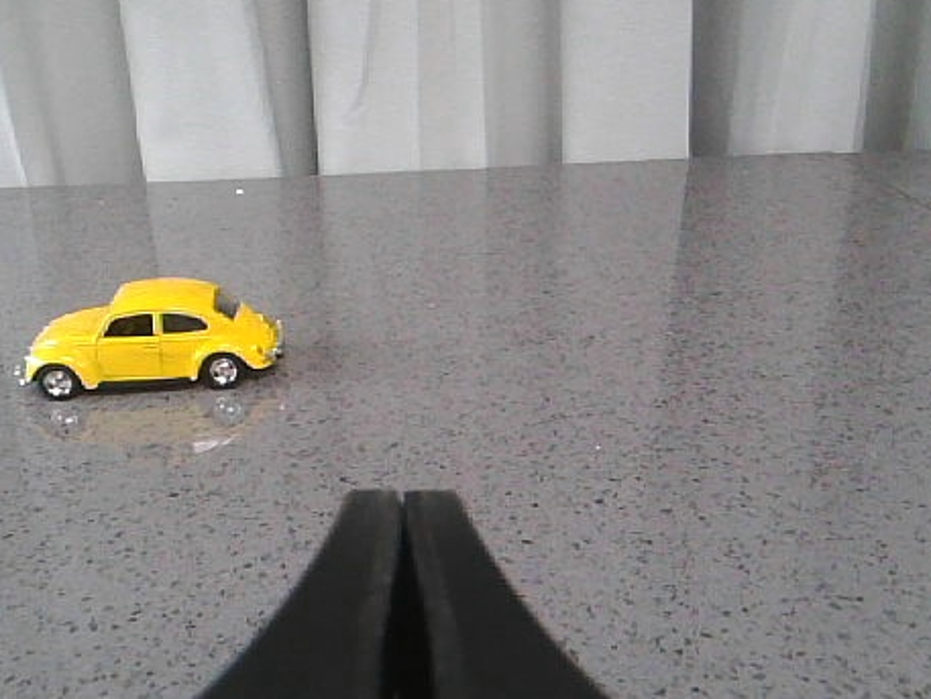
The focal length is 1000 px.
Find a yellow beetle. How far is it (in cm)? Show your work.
Location: (170, 325)
Opposite edges: (33, 343), (281, 327)
Span in the image = √((281 − 33)² + (343 − 327)²) = 249 px
True span ≈ 10.4 cm
Depth = focal length × true span ÷ span in the image = 1000 × 10.4 ÷ 249 = 41.8 cm
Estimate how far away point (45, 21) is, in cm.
73.4
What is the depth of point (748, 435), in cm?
37.7
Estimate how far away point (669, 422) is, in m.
0.387
